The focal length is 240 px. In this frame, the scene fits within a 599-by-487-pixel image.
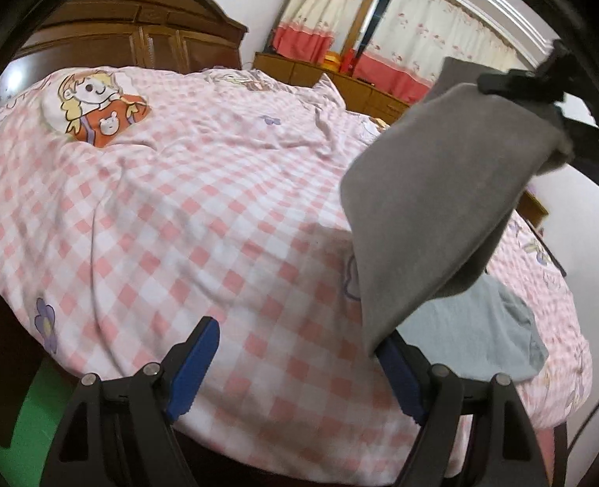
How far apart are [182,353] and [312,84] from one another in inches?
95.23

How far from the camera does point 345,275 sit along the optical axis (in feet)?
0.73

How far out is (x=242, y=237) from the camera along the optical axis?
0.21m

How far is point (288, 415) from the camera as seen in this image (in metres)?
0.14

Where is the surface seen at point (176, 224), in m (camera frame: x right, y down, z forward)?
(-0.113, -0.019, 0.201)

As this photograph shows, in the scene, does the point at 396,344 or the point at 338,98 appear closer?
the point at 396,344

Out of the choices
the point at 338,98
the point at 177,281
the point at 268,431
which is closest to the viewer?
the point at 268,431

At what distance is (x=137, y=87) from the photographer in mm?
373

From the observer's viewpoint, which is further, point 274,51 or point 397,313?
point 274,51

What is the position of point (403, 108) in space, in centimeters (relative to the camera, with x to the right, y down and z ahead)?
(100.7, -132.1, 190.7)

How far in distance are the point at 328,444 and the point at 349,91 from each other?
7.982 ft

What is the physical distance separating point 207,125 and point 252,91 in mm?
347

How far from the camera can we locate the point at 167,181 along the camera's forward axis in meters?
0.23

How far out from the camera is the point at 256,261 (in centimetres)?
20.5

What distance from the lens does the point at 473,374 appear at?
180mm

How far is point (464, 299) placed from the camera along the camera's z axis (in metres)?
0.24

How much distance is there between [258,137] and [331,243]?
0.32 metres
